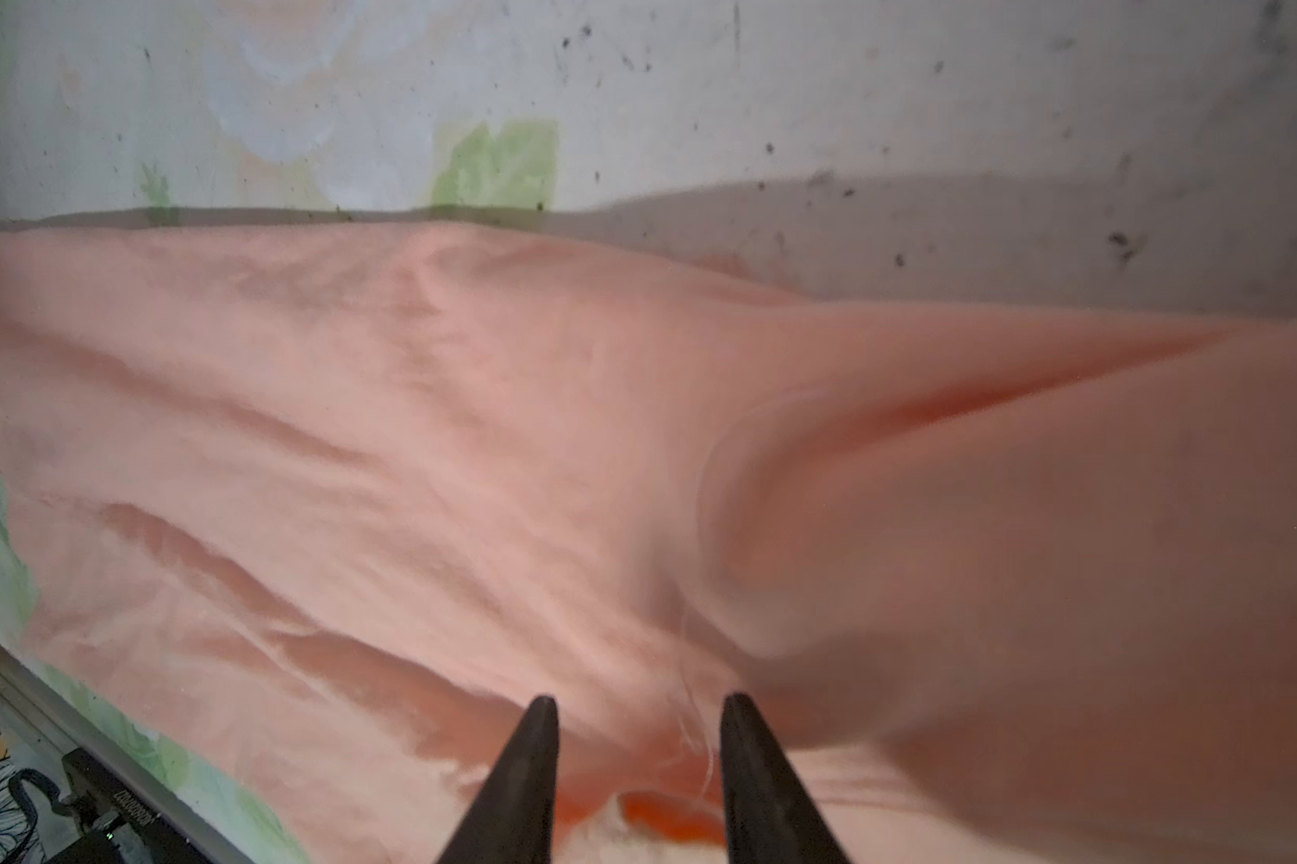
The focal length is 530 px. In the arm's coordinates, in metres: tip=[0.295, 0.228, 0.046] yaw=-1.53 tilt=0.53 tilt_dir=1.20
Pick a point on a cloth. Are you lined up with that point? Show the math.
Cloth: at (405, 477)
Going straight down, the gripper lands at: (679, 654)
Gap right in the picture ≈ -0.073 m
Gap up in the picture ≈ 0.026 m
Picture right, in the arm's axes = (cos(yaw), sin(yaw)) = (cos(-1.53), sin(-1.53)) = (0.041, -0.999)
Picture up, in the arm's axes = (-sin(yaw), cos(yaw)) = (0.999, 0.041)
Move = gap right × picture right + gap up × picture up = -0.073 × (0.041, -0.999) + 0.026 × (0.999, 0.041) = (0.023, 0.074) m
Target = tip + move = (0.295, 0.228) + (0.023, 0.074) = (0.318, 0.302) m
Distance to move = √(0.023² + 0.074²) = 0.077 m
Lined up (within 0.02 m)? 0.077 ≥ 0.02, so no
